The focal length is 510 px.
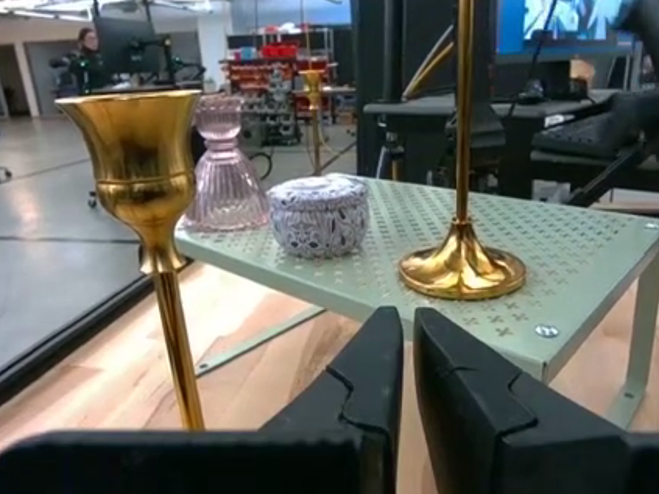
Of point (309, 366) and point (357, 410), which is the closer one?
point (357, 410)

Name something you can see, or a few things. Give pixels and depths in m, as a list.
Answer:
- pink holder (218, 175): 0.373 m
- pale round holder (321, 212): 0.303 m

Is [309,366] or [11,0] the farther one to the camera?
[11,0]

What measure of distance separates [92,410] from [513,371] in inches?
16.63

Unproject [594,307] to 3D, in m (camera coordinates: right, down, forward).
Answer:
(0.121, 0.028, 0.222)

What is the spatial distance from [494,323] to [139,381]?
1.121 ft

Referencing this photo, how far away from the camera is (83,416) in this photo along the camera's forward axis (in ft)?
1.343

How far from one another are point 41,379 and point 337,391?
491 millimetres

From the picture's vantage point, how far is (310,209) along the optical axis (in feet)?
0.994

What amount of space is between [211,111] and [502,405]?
0.347 metres

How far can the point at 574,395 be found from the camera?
0.367m

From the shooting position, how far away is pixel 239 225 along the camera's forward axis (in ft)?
1.237

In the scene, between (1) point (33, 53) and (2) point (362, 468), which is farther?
(1) point (33, 53)

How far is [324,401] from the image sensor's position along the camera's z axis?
0.217ft

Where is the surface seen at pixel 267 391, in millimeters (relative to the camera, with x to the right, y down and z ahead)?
(-50, 117, 414)

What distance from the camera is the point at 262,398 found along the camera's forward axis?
406 mm

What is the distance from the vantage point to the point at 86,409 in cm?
41.8

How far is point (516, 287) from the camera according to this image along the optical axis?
0.244 metres
